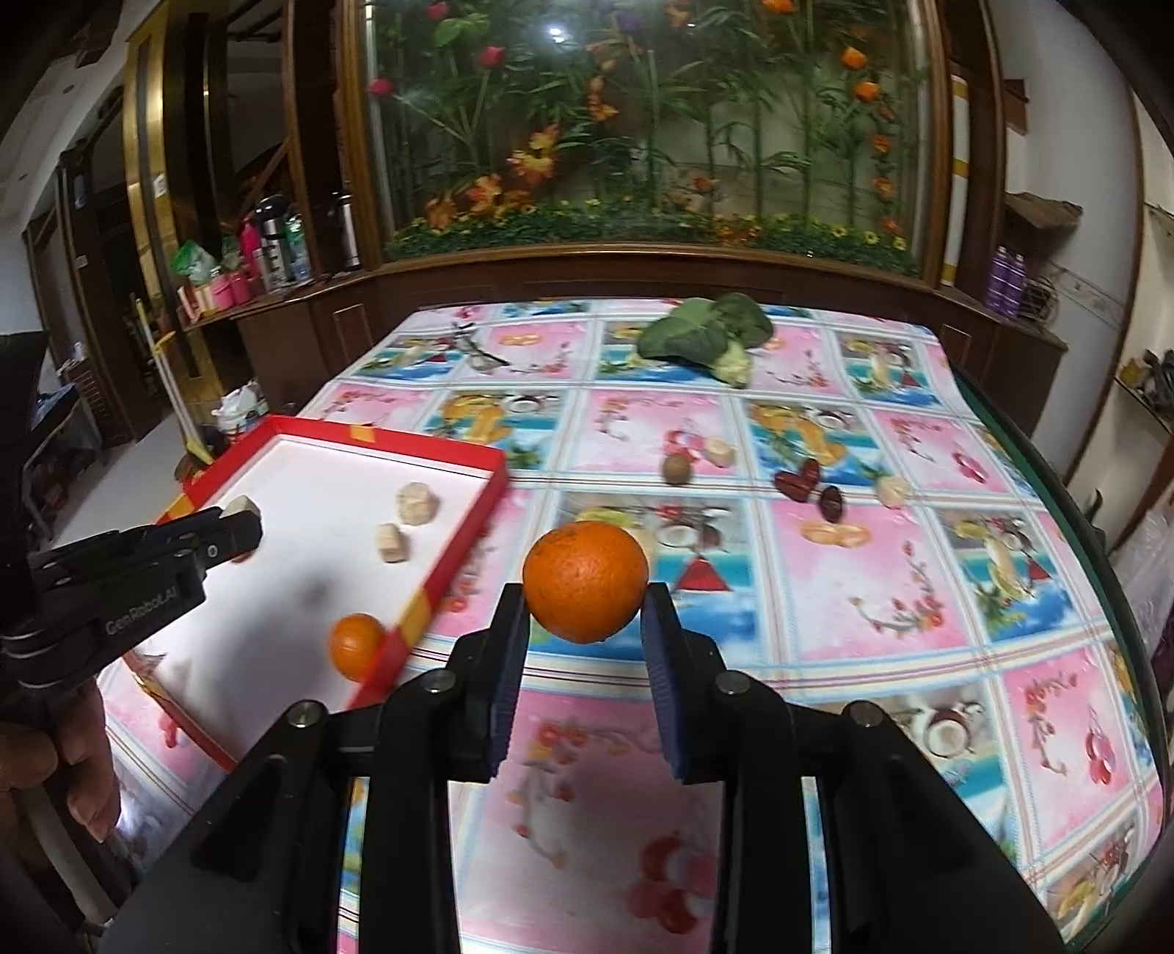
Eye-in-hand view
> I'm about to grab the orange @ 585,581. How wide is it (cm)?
3.3
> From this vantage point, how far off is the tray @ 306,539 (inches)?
10.4
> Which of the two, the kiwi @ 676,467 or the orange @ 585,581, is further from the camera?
kiwi
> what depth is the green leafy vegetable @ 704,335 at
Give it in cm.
40.3
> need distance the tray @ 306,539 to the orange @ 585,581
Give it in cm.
24.4
